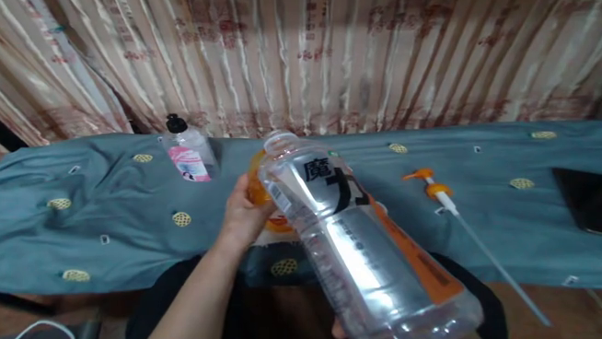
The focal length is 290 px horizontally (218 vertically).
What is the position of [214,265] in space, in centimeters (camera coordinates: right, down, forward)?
(-9.7, 13.4, 34.6)

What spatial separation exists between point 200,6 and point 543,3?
99.2 cm

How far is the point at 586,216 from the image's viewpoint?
109.3 centimetres

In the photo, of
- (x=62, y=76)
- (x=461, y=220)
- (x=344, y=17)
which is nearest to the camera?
(x=461, y=220)

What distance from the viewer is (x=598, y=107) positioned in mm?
1167

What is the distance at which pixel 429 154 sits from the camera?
2.146 ft

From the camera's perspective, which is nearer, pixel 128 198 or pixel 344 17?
pixel 128 198

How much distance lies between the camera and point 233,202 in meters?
0.393

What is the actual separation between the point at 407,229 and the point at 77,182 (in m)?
0.616

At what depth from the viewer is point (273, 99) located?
1.019 metres

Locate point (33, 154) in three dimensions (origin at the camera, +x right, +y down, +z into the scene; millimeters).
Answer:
(-567, -36, 564)

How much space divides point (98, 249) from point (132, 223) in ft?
0.216

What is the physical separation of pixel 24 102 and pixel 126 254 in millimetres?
1031

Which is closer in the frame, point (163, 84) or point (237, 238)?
point (237, 238)

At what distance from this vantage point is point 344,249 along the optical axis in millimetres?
223

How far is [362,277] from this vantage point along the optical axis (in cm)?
21.3

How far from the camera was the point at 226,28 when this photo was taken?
751 mm

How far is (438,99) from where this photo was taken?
107.4 centimetres

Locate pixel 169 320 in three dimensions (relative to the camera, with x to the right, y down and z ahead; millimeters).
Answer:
(-128, 186, 311)

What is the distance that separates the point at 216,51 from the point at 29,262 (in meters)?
0.785

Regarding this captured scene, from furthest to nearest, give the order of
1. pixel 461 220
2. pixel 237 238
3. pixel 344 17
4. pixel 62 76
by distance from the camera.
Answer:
pixel 62 76 → pixel 344 17 → pixel 461 220 → pixel 237 238

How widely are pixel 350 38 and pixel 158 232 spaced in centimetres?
84.2

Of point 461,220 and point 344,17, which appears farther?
point 344,17
